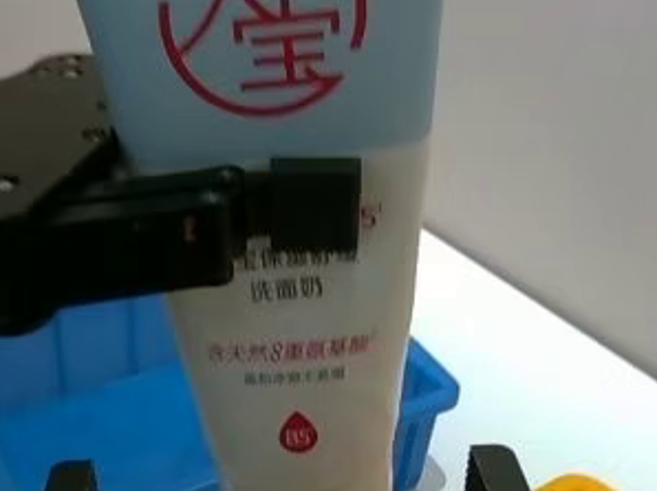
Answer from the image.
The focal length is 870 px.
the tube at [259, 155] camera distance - 169mm
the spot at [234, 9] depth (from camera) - 154mm
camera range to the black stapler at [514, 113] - not in frame
